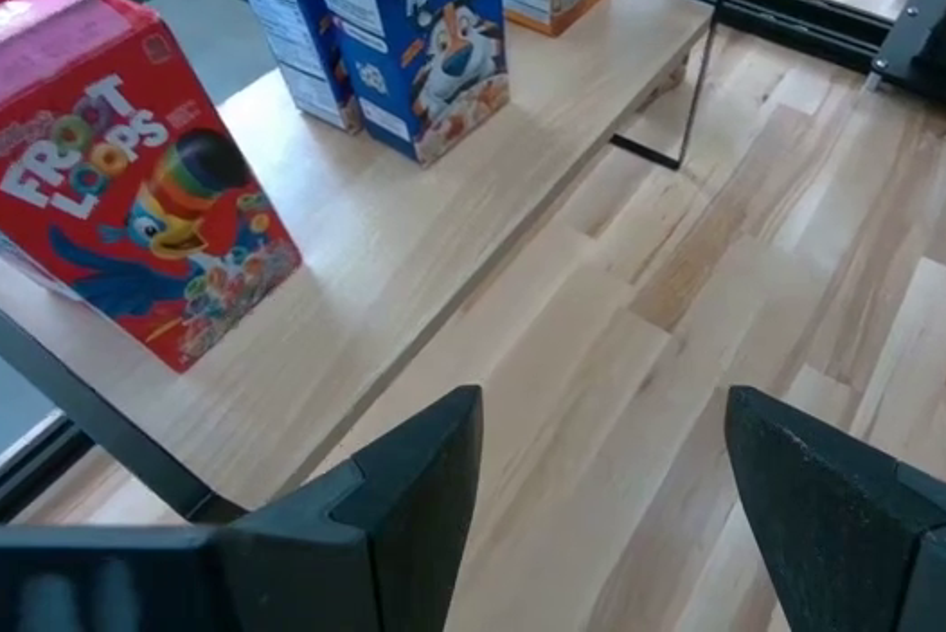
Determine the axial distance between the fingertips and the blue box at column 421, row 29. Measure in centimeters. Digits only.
18

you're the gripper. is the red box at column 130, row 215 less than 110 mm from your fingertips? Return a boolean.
false

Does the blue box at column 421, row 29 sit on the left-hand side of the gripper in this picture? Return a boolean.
true

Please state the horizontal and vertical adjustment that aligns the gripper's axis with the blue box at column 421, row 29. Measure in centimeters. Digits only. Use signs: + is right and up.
[-7, 9]

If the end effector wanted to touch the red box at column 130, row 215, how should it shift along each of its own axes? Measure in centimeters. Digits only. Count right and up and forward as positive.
[-15, 2, 9]

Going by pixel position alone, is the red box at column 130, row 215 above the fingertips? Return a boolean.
true

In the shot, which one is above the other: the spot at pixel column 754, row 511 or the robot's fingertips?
the robot's fingertips

